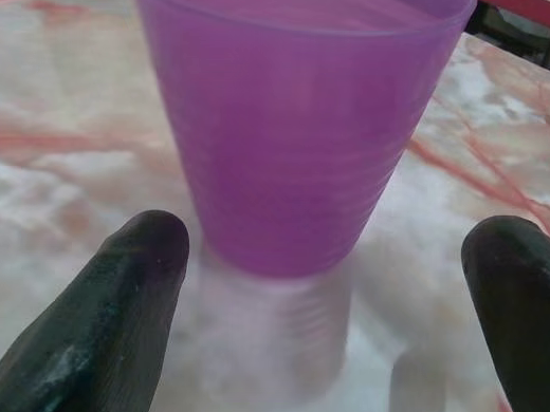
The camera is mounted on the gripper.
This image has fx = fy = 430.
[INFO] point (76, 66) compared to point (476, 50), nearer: point (76, 66)
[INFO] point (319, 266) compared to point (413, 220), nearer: point (319, 266)
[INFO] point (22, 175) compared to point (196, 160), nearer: point (196, 160)
